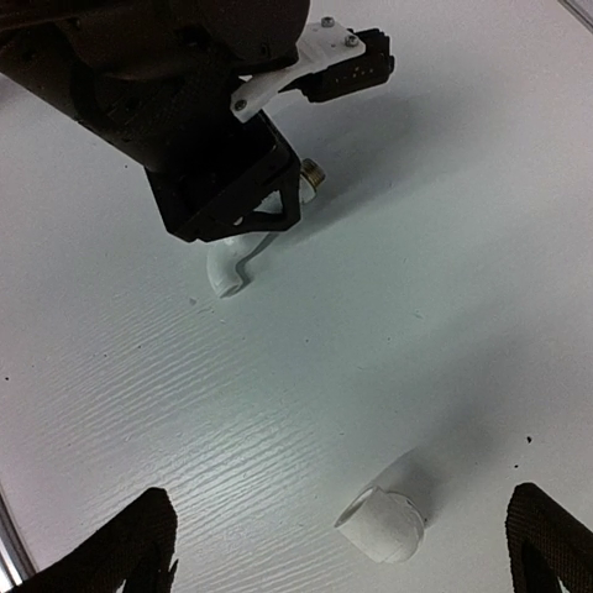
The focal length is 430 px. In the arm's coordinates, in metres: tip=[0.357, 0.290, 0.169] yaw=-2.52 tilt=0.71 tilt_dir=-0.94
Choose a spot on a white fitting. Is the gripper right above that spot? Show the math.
White fitting: pixel (382, 524)
Where the gripper would land: (349, 444)
Offset right in the image ≈ 0.017 m
Offset up in the image ≈ -0.038 m
Image right, in the arm's axes = (cos(yaw), sin(yaw)) = (cos(-2.52), sin(-2.52)) = (-0.813, -0.582)
Image up, in the arm's axes = (-sin(yaw), cos(yaw)) = (0.582, -0.813)
Move = offset right * image right + offset up * image up = 0.017 * (-0.813, -0.582) + (-0.038) * (0.582, -0.813) = (-0.036, 0.021) m
Goal = tip + move = (0.357, 0.290) + (-0.036, 0.021) = (0.321, 0.311) m
Length of the move = sqrt((-0.036)^2 + 0.021^2) = 0.042 m
Lined up (within 0.02 m)? 0.042 >= 0.02, so no
